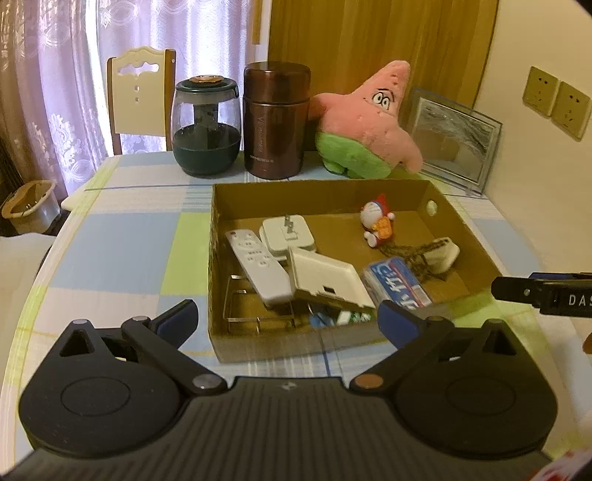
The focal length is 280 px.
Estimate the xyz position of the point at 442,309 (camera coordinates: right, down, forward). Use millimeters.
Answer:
(158, 76, 245)

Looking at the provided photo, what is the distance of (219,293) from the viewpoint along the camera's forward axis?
0.846 ft

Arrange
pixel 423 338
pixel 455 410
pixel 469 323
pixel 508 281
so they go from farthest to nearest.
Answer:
pixel 469 323 → pixel 508 281 → pixel 423 338 → pixel 455 410

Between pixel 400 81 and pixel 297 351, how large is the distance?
470mm

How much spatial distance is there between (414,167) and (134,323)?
19.93 inches

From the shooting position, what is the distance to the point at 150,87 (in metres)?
0.883

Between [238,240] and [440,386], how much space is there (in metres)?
0.295

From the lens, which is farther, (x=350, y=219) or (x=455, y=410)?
(x=350, y=219)

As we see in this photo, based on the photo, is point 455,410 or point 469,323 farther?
point 469,323

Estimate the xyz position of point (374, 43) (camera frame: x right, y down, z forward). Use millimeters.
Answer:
(162, -363, 413)

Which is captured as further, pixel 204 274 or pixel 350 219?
pixel 350 219

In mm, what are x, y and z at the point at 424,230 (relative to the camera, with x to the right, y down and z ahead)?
(219, -7, 408)

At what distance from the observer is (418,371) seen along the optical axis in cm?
6.0

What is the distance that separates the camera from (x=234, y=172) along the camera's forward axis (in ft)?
1.589

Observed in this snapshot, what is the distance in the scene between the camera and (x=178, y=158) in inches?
17.31

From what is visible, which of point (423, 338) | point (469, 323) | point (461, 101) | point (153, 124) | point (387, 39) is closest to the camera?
point (423, 338)

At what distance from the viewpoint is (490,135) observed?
1.467ft

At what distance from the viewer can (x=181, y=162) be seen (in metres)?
0.440

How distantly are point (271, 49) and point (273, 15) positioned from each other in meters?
0.068

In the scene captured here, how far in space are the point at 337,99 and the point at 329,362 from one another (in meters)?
0.416

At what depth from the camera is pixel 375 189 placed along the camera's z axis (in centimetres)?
39.6

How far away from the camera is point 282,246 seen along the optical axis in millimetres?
321

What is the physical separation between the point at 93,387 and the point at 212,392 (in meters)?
0.031
